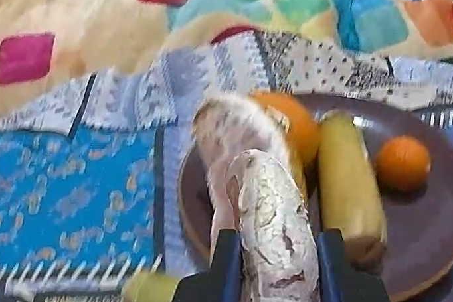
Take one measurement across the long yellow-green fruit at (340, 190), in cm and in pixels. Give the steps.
Real size ≈ 3.4 cm
Endpoints: (319, 194), (376, 185)
Apparent size = √((376 - 319)² + (194 - 185)²) = 58 px
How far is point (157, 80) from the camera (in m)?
0.451
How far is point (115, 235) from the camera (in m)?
0.247
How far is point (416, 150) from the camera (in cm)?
26.2
